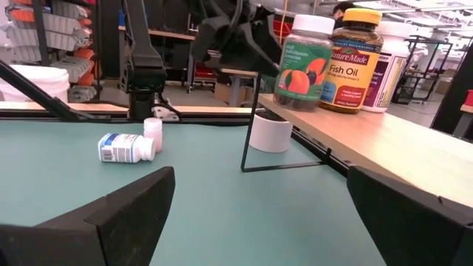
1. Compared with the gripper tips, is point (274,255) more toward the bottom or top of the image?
Point (274,255) is closer to the bottom edge than the gripper tips.
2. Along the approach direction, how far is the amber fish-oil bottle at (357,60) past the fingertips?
Around 8.9 in to go.
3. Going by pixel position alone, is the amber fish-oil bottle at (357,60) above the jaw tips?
Yes.
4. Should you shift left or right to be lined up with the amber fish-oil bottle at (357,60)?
Confirmed: right.
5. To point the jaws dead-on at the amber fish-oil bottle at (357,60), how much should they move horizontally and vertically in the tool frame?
You'd move 5.7 in to the right and 1.5 in up.
